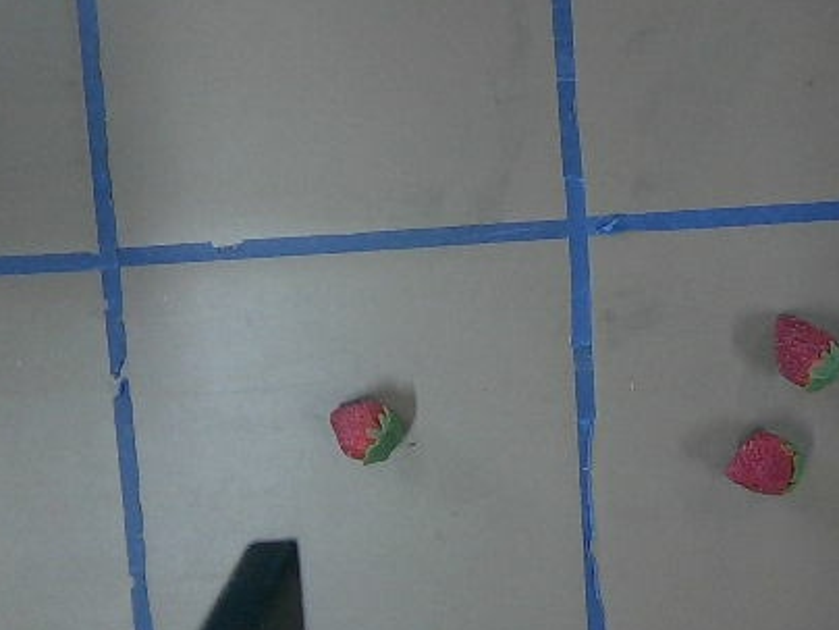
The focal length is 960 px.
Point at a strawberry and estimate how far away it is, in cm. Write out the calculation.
Position in the image: (368, 427)
Edges: (342, 406), (389, 453)
Apparent size = sqrt((389 - 342)**2 + (453 - 406)**2) = 66 px
Physical size ~ 3.4 cm
Distance = focal length * physical size / apparent size = 960 * 3.4 / 66 = 49.5 cm
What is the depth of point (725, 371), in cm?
50.6
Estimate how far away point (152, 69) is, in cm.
49.3
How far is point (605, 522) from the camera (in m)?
0.512
